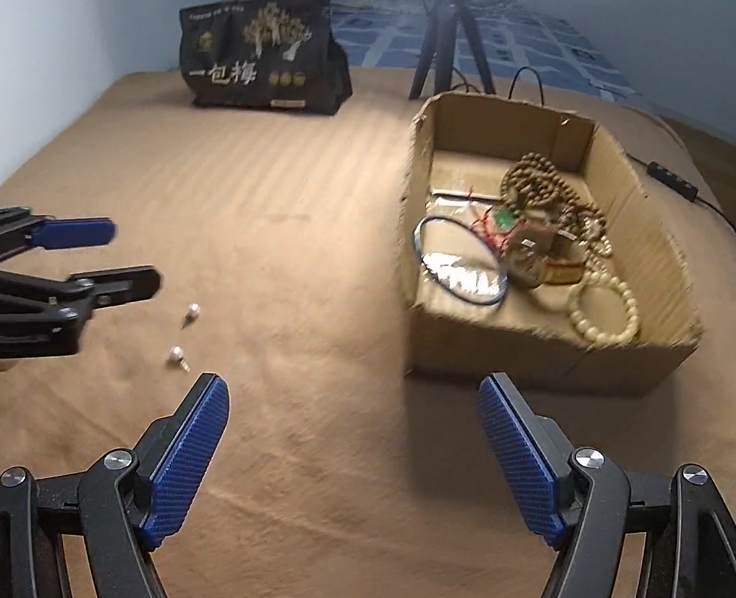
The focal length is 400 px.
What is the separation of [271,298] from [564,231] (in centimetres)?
21.2

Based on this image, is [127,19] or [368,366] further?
[127,19]

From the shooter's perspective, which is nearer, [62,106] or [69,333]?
[69,333]

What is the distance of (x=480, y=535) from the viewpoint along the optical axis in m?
0.165

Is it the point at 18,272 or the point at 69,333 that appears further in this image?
the point at 18,272

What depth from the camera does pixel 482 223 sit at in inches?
11.77

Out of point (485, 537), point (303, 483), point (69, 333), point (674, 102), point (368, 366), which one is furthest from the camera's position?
point (674, 102)

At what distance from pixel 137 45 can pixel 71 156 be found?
0.359 metres

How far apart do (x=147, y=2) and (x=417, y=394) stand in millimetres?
884

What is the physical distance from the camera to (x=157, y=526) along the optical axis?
63 mm

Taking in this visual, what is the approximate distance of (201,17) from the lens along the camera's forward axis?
1.308ft

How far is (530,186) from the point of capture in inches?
12.17

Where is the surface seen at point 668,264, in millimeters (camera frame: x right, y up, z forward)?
(194, 18, 203)

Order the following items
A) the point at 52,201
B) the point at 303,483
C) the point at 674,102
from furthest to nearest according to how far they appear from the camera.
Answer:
the point at 674,102, the point at 52,201, the point at 303,483

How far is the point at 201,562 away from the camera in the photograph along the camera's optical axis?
0.155 meters

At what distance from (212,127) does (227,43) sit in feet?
0.390

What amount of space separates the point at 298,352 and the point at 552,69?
74.3cm

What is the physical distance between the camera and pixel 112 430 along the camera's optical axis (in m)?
0.197

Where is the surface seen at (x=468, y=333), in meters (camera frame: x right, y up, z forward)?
(0.044, -0.015, 0.172)

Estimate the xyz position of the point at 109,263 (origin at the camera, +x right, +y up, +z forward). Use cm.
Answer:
(-21.7, 2.7, 28.6)

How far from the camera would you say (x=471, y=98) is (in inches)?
12.96

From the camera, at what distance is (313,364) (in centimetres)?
22.9

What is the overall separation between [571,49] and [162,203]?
1.031 meters
